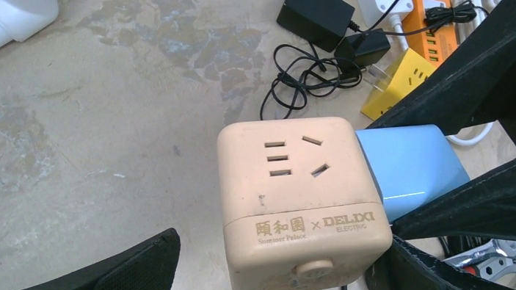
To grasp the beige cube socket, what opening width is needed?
About 2.1 inches.
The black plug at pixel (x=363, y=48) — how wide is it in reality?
Looks like 2.0 inches.
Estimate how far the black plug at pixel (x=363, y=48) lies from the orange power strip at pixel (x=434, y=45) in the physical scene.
It's about 3.8 inches.
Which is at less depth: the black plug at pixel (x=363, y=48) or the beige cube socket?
The beige cube socket is in front.
